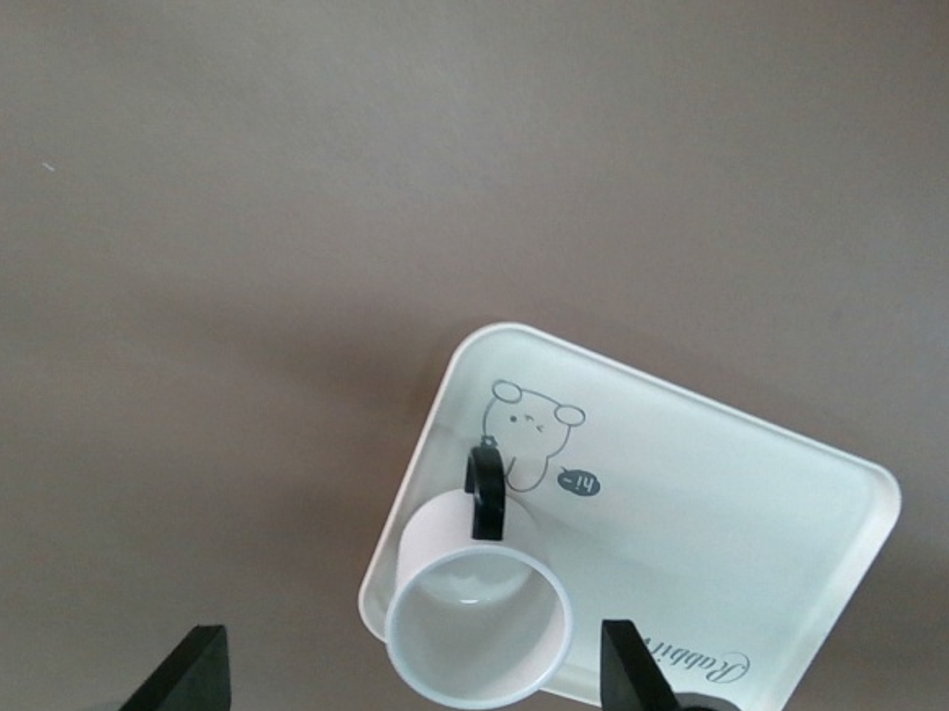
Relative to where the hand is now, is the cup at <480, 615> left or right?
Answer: right
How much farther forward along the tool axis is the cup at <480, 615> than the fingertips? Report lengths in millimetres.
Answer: 233
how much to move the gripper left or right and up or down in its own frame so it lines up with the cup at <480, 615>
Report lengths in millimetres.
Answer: right 24, then down 98
